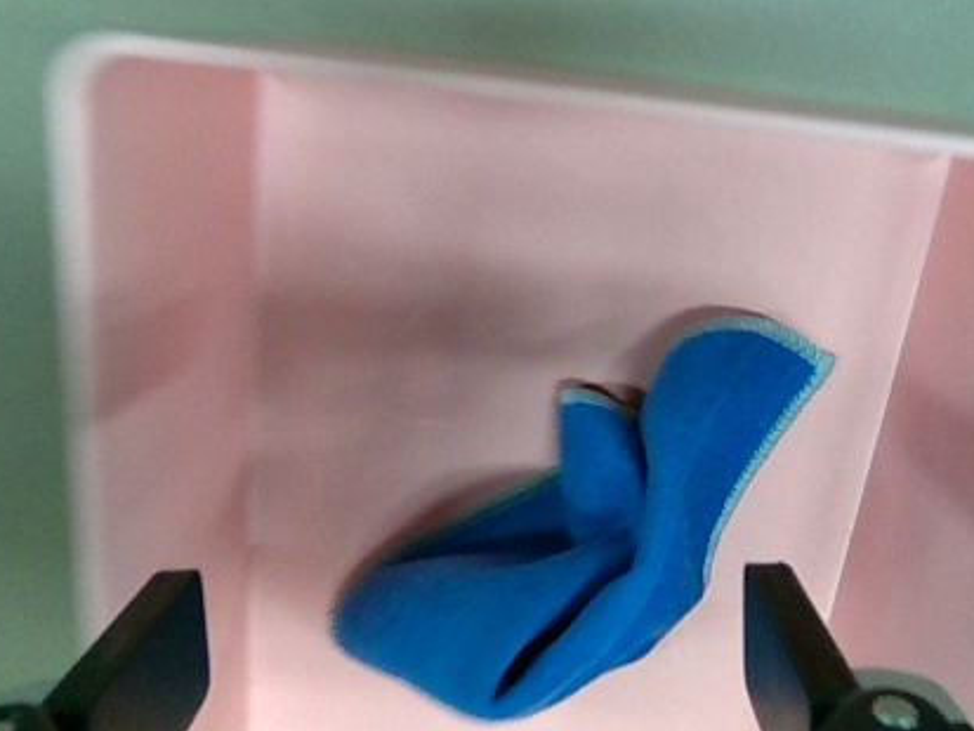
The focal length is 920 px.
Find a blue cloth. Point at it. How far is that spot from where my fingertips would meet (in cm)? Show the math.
Where the fingertips would meet: pixel (478, 578), depth ≈ 16.4 cm
Blue cloth: pixel (557, 583), depth ≈ 26.9 cm
Ahead = object depth − fingertip depth = 26.9 − 16.4 = 10.5 cm
Right of the fingertips ≈ 1.6 cm
Down from the fingertips ≈ 4.0 cm
Distance = √(ahead² + right² + down²) = √(10.5² + 1.6² + 4.0²) = 11.3 cm
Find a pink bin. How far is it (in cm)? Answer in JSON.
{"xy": [340, 267], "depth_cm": 31.3}
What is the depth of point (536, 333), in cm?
32.0
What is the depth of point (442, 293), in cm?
31.5
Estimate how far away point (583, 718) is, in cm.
37.1
